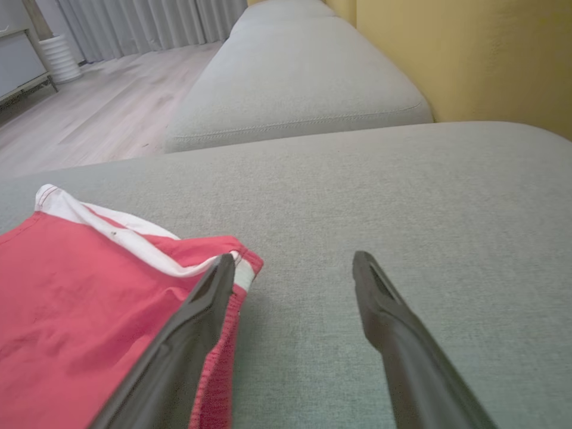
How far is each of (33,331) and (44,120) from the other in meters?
2.418

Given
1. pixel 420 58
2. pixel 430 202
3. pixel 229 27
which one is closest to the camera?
pixel 430 202

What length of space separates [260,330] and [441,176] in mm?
238

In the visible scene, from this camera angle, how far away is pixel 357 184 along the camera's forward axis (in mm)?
302

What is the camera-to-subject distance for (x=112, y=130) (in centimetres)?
162.9

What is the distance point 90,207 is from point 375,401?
0.310 m

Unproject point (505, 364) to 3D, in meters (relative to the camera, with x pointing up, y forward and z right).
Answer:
(-0.087, 0.160, 0.128)

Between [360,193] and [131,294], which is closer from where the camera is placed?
[131,294]

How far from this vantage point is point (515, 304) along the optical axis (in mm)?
186

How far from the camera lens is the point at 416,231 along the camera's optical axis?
0.797ft

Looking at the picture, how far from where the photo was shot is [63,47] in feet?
8.848

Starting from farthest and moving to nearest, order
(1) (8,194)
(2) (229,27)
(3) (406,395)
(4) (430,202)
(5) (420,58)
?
(2) (229,27) > (5) (420,58) > (1) (8,194) > (4) (430,202) > (3) (406,395)

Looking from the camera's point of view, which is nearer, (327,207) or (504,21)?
(327,207)

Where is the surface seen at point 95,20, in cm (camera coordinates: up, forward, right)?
(206.1, 320.4, -202.1)

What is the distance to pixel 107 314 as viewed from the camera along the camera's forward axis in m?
0.192

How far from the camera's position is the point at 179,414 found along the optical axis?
61 millimetres

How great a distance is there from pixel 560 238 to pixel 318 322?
20.7cm

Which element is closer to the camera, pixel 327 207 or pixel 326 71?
pixel 327 207

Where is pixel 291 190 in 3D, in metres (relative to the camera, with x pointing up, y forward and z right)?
(0.024, 0.305, 0.005)

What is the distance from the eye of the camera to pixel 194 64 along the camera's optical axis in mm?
2603

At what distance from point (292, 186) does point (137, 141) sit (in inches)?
55.28

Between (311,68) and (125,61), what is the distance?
3.319 metres

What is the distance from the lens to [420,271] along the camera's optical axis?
21.3cm
